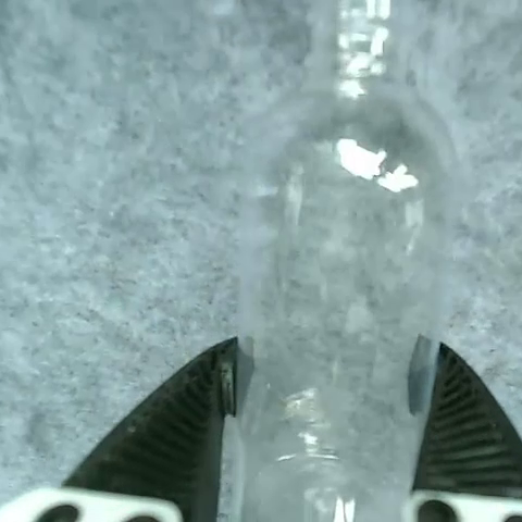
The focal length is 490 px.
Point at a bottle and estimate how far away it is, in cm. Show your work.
Pixel: (347, 212)
Opposite edges: (241, 258), (446, 264)
Size in pixels = √((446 - 241)² + (264 - 258)²) = 205 px
True size ≈ 5.1 cm
Depth = focal length · true size / size in pixels = 490 · 5.1 / 205 = 12.2 cm
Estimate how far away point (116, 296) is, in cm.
13.1
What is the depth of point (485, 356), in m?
0.14
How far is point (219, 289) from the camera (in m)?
0.13
